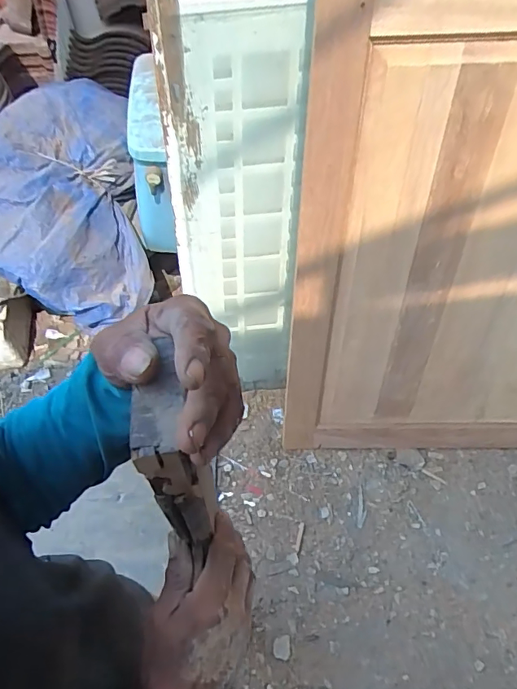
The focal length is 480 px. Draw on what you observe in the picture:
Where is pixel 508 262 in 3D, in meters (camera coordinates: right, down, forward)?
(0.580, -0.185, 1.178)

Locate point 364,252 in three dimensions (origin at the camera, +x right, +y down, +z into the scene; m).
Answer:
(0.240, -0.207, 1.137)

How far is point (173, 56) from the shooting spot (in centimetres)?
101.1

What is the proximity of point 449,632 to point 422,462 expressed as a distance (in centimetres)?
48.6

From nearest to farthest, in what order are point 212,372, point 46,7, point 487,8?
point 212,372
point 487,8
point 46,7

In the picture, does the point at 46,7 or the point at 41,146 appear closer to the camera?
the point at 41,146

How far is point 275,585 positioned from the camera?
132.6cm

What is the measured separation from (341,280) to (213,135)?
444 mm

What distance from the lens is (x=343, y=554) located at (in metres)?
1.376

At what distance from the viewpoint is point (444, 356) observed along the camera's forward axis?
1341 millimetres

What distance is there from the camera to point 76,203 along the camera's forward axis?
135.3cm

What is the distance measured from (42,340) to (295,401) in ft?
3.306

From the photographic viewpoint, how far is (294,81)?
1068 millimetres

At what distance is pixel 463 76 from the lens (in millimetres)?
961

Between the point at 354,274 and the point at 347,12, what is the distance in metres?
0.501

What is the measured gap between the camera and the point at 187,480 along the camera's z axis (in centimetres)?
27.3

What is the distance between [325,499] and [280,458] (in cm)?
18.7

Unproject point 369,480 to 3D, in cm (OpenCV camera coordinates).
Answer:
(34.9, 43.4, 150.0)

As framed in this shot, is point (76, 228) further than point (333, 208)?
Yes

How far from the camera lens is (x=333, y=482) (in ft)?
4.895

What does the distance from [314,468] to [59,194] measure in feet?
3.683

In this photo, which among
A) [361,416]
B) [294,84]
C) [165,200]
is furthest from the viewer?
[361,416]

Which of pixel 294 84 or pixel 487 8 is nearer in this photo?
pixel 487 8
